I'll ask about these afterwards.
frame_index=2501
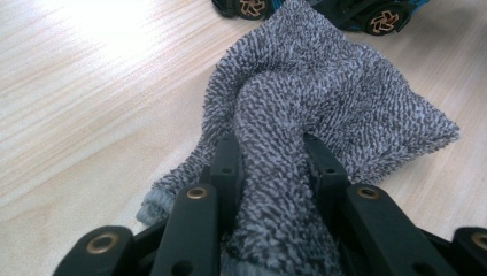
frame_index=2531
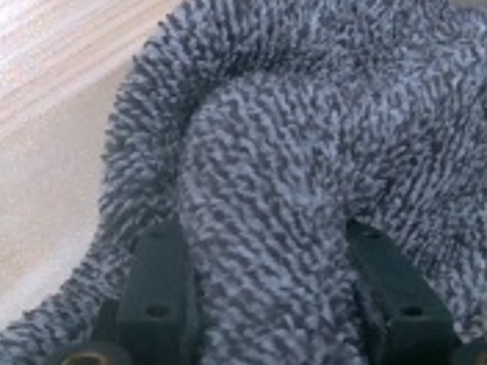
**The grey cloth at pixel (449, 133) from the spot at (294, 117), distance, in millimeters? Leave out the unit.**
30

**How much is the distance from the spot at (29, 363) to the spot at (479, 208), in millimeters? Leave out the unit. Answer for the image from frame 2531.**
82

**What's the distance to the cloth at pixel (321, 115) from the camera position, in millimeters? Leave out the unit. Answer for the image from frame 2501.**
101

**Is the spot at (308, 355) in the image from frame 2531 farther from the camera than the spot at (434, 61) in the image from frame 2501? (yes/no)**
no

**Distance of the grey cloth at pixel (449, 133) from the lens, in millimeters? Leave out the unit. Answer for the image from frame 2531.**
109

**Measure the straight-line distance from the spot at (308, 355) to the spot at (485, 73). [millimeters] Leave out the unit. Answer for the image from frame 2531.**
67

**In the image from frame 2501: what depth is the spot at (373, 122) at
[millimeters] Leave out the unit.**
111

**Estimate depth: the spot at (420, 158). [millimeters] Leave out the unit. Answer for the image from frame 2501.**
128

